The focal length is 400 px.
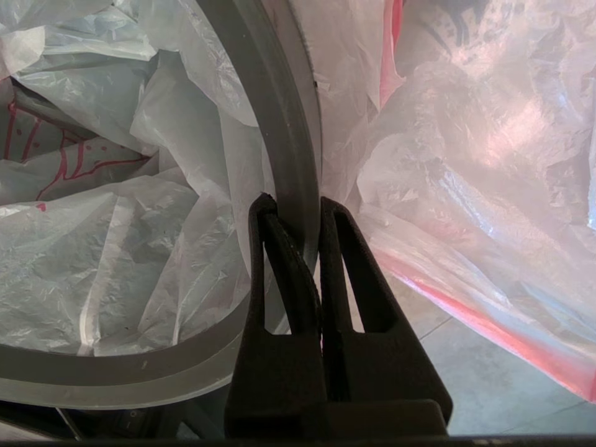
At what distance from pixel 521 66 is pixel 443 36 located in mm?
52

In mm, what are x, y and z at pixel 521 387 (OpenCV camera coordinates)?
(342, 251, 627)

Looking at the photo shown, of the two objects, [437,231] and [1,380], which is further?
[437,231]

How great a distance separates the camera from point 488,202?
28.9cm

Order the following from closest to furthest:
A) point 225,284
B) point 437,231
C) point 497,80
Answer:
point 225,284
point 497,80
point 437,231

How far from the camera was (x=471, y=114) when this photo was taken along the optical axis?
265mm

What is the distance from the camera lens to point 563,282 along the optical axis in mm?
272

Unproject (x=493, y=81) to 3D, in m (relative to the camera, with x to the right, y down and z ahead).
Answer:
(0.116, -0.085, 0.245)

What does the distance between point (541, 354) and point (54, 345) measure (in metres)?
0.314

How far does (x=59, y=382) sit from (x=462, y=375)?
2.031 feet

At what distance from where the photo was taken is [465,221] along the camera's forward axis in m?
0.305

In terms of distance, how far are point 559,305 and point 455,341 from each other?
33.5 centimetres

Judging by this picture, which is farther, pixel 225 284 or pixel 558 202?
pixel 558 202

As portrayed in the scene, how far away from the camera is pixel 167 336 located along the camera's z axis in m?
0.192

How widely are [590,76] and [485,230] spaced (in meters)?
0.114

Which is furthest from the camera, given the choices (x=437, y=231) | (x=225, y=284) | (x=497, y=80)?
(x=437, y=231)

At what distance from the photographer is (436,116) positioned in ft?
0.925

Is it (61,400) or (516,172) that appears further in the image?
(516,172)

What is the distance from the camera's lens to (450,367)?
0.645 meters

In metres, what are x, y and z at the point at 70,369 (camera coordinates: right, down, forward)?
(-0.115, 0.074, 0.196)

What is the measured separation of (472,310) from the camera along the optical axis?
315 millimetres

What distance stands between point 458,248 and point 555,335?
85 mm

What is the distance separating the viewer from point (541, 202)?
0.887 feet
